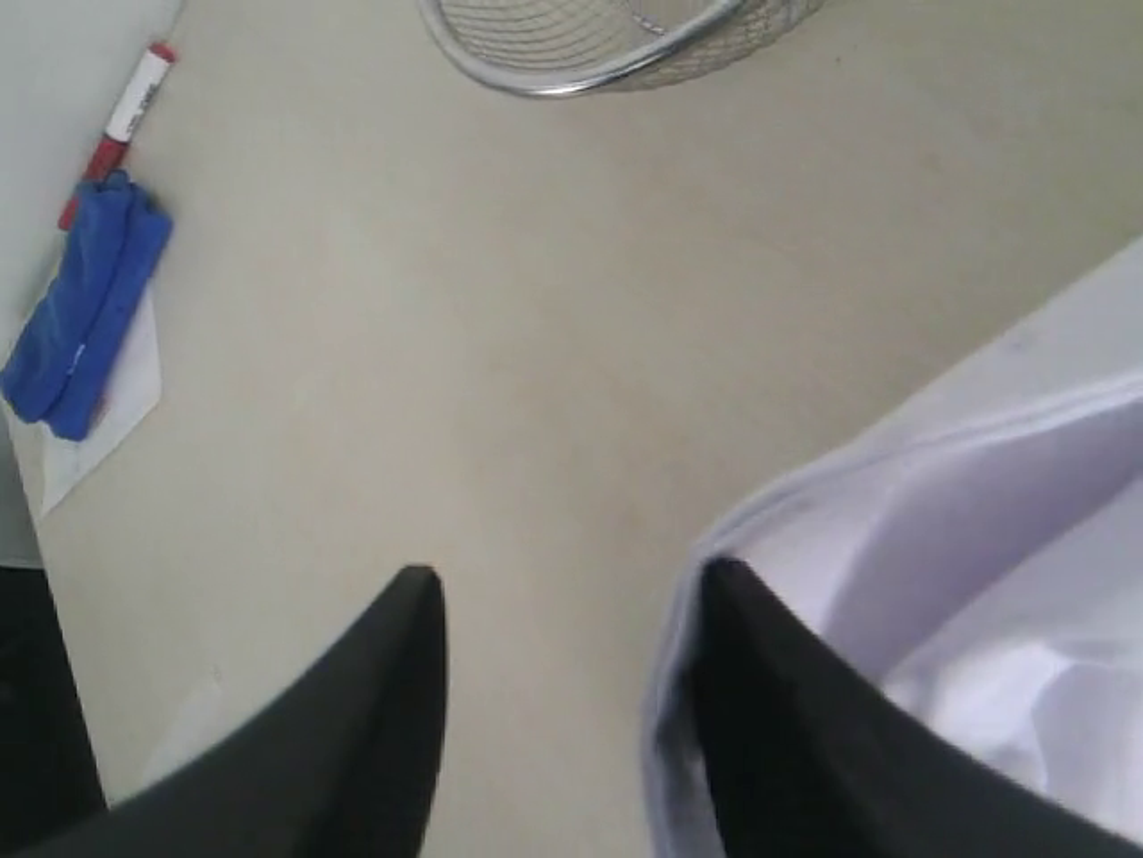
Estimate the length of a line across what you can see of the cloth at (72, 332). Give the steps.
Actual size ~ 15.1 cm
Edge pixels: (36, 420), (133, 184)
Size in pixels = sqrt((133 - 36)**2 + (420 - 184)**2) = 255 px
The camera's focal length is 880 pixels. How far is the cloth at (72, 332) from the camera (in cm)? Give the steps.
Depth = focal length * actual size / size in pixels = 880 * 15.1 / 255 = 52.1 cm
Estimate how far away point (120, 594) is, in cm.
45.7
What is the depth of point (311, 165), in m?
0.441
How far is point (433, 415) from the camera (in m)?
0.340
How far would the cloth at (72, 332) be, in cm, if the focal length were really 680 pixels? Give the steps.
Depth = focal length * actual size / size in pixels = 680 * 15.1 / 255 = 40.3 cm
